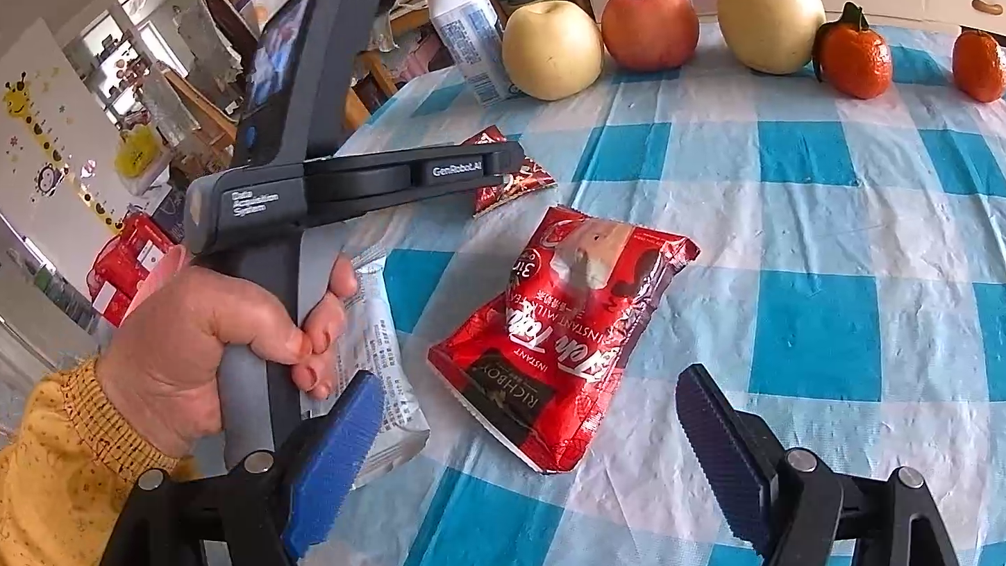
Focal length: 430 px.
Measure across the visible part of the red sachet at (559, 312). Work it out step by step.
Real size ~ 10.4 cm
Opposite edges: (490, 433), (612, 220)
Size in pixels = sqrt((612 - 490)**2 + (433 - 220)**2) = 245 px
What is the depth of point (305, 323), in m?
0.161
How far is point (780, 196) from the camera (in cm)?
18.6
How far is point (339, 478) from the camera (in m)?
0.082
